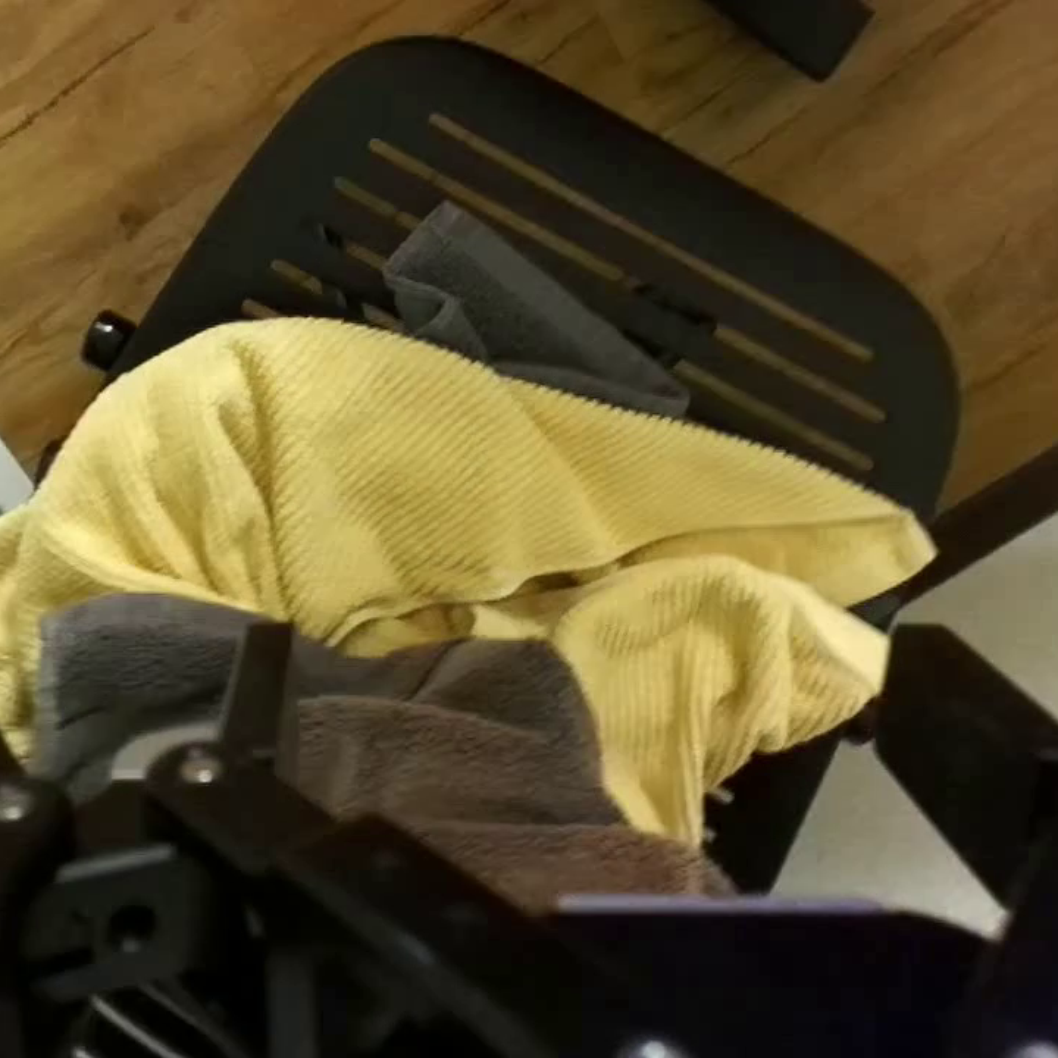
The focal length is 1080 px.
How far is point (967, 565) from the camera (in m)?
1.028
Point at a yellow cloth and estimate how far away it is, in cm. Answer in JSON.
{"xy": [318, 479], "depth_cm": 52.2}
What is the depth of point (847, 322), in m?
0.594
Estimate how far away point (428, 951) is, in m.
0.082
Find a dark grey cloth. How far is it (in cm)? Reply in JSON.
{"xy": [482, 303], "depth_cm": 58.4}
